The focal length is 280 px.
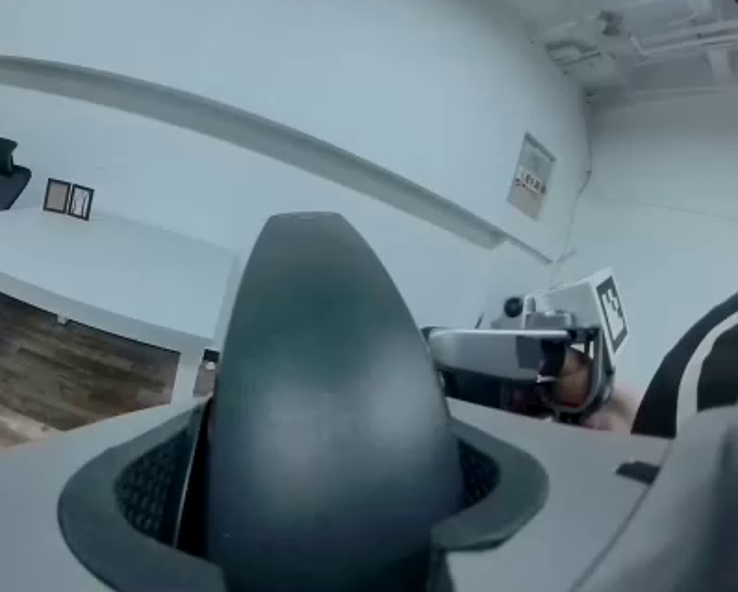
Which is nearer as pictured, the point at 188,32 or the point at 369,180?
the point at 188,32

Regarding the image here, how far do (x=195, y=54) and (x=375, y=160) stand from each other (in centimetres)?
100.6

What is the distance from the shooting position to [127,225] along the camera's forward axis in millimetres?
935

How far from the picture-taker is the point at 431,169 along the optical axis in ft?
4.84

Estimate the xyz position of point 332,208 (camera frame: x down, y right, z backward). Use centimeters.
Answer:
(-47.4, -18.8, -146.3)

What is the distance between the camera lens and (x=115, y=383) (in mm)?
939

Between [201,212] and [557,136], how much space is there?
250.8 centimetres

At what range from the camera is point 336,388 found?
0.08 meters

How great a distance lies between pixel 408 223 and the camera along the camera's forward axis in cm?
168.1

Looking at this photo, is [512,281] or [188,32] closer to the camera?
[188,32]

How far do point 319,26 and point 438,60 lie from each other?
692 mm

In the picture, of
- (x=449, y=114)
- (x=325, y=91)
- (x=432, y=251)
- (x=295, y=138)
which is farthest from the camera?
(x=432, y=251)

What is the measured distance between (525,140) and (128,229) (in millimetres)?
2398

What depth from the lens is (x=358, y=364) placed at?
0.278ft

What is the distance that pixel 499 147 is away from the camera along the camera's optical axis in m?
1.63

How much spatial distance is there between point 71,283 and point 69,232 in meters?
0.45

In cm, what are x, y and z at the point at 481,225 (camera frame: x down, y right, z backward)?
(-46.9, 78.0, -187.9)

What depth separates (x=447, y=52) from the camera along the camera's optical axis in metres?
1.29

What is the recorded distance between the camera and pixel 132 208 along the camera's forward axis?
1035 mm

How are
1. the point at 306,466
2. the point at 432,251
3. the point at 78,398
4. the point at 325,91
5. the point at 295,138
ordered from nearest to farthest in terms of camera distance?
the point at 306,466
the point at 78,398
the point at 325,91
the point at 295,138
the point at 432,251

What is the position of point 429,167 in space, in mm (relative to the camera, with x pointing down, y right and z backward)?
(-695, 350, -1466)

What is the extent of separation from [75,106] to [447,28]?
2109 millimetres

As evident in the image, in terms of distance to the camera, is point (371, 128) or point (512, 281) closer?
point (371, 128)
